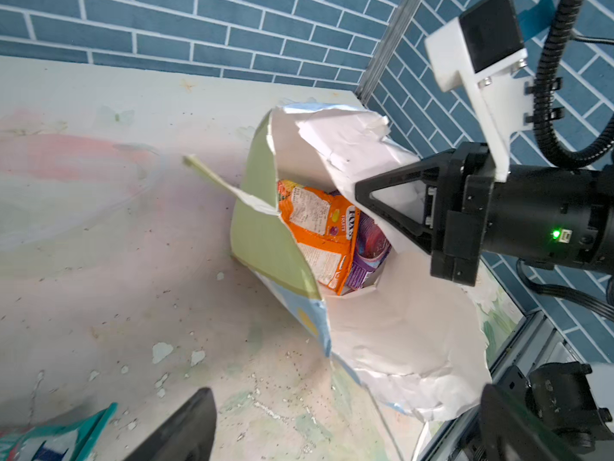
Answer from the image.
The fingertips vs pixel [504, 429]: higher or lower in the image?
higher
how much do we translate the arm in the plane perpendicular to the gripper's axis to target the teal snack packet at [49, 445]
left: 20.8 centimetres, down: 12.9 centimetres
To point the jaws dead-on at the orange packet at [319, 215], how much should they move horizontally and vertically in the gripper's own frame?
left: 3.9 centimetres, down: 7.4 centimetres
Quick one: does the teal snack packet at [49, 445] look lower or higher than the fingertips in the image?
lower
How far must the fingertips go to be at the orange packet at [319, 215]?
29.7 centimetres
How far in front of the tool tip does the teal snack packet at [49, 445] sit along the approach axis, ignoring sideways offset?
5.2 centimetres
